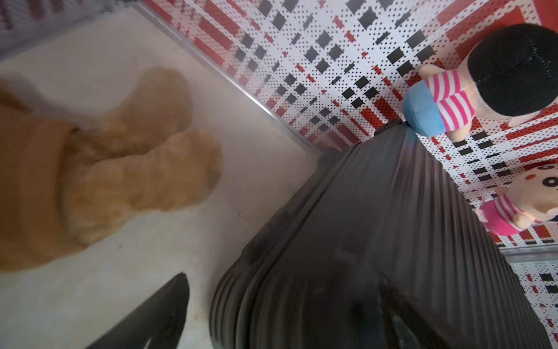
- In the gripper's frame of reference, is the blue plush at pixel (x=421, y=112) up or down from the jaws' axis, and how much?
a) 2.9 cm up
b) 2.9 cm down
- a) 2.9 cm up
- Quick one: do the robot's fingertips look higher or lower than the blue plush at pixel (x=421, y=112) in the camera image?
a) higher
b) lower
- b) lower
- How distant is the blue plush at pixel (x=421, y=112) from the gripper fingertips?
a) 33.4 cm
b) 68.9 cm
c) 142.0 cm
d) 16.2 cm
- a) 33.4 cm
